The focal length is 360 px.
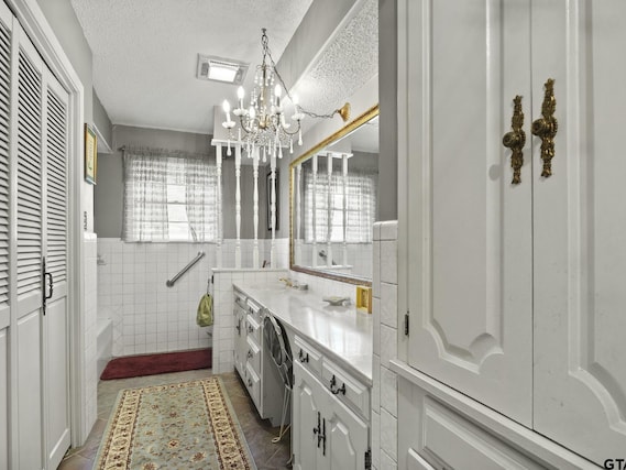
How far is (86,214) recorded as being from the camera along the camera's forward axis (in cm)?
243

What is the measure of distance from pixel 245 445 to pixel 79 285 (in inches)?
55.1

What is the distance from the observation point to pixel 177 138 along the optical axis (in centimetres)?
440

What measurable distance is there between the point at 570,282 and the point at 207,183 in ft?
14.0

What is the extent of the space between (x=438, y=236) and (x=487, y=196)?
0.17m

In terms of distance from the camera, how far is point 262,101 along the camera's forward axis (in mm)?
2359

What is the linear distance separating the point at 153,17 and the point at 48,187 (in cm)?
122

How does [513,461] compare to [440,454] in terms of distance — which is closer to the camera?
[513,461]

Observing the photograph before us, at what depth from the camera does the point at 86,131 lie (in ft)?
7.95

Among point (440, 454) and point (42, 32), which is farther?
point (42, 32)

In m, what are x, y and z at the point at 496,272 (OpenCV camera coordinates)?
(0.37, 0.08, 0.75)

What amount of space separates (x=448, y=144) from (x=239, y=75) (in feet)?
8.27

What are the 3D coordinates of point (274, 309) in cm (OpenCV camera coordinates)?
(-24, 47, 228)

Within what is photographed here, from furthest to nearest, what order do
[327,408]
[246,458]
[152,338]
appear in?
[152,338] → [246,458] → [327,408]

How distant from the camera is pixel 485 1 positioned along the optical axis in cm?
77

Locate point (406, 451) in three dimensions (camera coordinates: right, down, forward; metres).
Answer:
(0.26, 0.61, 1.02)

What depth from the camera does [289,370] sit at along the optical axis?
2052mm

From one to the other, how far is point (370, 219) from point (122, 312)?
3.27 meters

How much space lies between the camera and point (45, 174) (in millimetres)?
1786

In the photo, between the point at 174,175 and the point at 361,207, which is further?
the point at 174,175

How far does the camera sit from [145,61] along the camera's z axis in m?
2.76

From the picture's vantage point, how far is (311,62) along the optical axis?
2.15m

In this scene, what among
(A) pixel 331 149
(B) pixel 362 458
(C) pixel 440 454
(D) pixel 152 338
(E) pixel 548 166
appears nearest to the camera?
(E) pixel 548 166
